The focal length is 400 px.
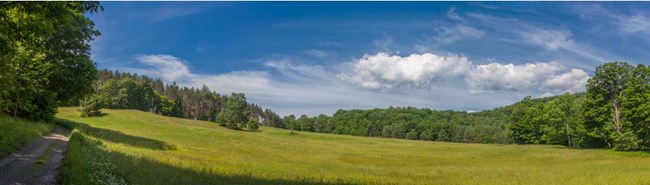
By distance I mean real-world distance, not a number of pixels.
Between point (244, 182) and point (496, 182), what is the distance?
1619 cm

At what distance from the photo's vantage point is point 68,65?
135ft

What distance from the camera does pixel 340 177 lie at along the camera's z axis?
2623 cm

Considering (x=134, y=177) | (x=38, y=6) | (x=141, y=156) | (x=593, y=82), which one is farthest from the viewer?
(x=593, y=82)

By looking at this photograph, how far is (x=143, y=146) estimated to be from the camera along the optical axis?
125 feet

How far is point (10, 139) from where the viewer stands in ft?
63.6

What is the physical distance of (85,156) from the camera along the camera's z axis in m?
17.0

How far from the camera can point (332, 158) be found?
159ft

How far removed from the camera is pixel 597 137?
67.0m

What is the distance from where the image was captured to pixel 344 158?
4984cm

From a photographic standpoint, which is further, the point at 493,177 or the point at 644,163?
the point at 644,163

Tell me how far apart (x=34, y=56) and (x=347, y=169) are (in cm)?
2722

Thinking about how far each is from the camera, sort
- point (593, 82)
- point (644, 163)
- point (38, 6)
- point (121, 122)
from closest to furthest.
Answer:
point (38, 6)
point (644, 163)
point (593, 82)
point (121, 122)

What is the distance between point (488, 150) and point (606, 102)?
65.0 feet

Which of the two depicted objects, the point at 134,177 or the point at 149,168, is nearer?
the point at 134,177

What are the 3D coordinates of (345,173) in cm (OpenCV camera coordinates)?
(153, 604, 3006)

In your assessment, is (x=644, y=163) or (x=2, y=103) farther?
(x=644, y=163)

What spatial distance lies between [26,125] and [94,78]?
1600 centimetres

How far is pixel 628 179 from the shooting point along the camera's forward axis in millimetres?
25969

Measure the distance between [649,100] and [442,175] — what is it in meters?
46.6

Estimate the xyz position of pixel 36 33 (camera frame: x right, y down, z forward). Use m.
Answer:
(-10.39, -2.12, 14.52)

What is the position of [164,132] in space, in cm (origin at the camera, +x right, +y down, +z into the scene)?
(-2852, 711, 7169)

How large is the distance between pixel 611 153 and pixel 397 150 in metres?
31.5
